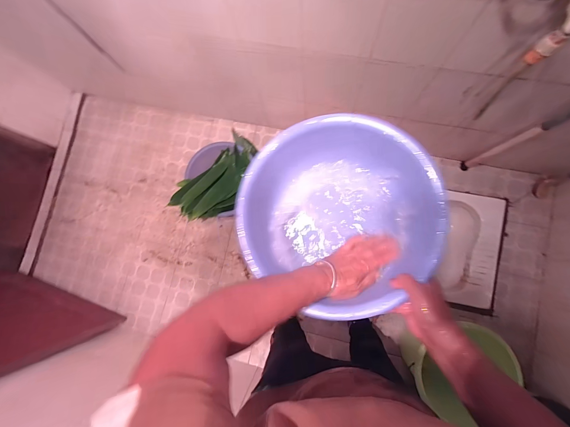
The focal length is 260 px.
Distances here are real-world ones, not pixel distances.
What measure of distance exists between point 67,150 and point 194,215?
95.2 centimetres

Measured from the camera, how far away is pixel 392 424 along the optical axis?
232mm

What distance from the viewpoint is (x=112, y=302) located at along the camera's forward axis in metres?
1.370

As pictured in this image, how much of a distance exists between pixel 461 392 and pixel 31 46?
1.849 metres

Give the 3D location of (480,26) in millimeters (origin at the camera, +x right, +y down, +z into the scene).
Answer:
(428, -410, 575)

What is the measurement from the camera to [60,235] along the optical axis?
4.776ft

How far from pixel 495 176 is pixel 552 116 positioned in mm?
443

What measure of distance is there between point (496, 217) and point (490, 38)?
89.4cm

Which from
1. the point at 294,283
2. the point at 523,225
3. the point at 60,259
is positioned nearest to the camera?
the point at 294,283

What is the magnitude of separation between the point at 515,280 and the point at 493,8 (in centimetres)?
112.0

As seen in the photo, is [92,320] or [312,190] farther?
[92,320]

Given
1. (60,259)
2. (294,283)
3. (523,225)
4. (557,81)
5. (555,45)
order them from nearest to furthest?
1. (294,283)
2. (555,45)
3. (557,81)
4. (523,225)
5. (60,259)

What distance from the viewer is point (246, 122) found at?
54.11 inches

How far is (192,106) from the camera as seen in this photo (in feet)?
4.545

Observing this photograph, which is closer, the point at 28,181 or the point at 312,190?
the point at 312,190

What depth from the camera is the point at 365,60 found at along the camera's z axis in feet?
2.673

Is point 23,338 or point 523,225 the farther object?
point 523,225

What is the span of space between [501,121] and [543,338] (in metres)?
0.908

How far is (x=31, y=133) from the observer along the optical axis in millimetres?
1367

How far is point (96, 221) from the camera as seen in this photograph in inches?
57.24

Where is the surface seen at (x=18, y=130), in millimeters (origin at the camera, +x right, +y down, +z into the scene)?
(-1334, -416, 1315)

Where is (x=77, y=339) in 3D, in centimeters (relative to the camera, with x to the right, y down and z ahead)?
(-87.5, 53.3, 111.0)

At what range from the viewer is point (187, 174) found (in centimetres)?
128.8
